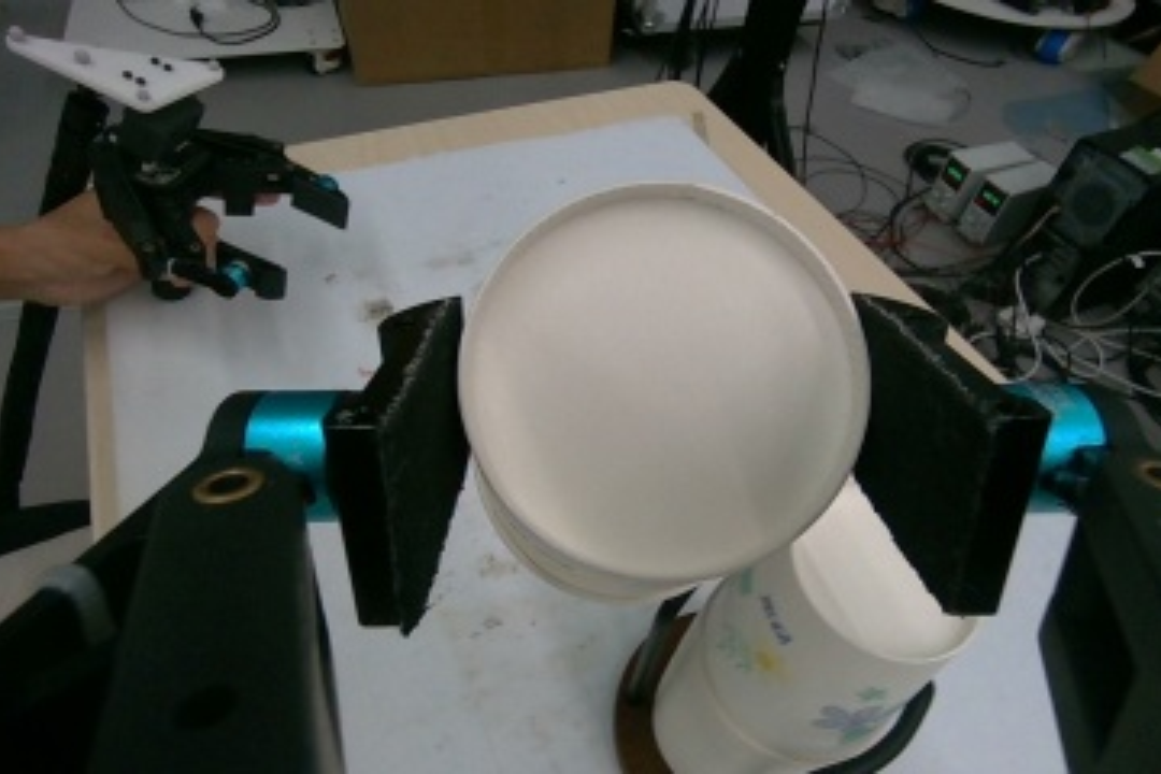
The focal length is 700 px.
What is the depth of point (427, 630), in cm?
35.0
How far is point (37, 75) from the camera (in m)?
1.828
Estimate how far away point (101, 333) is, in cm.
45.9
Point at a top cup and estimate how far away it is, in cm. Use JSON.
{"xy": [662, 388], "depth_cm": 9.4}
